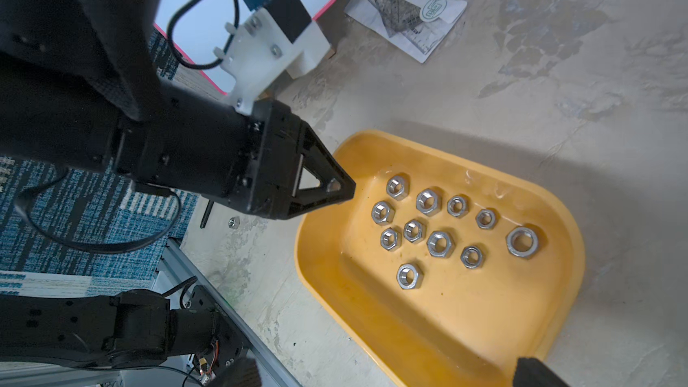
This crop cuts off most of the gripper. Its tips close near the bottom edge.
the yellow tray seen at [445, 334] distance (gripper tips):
0.177 m
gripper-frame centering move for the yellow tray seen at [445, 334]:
right: 0.055 m, then down: 0.116 m
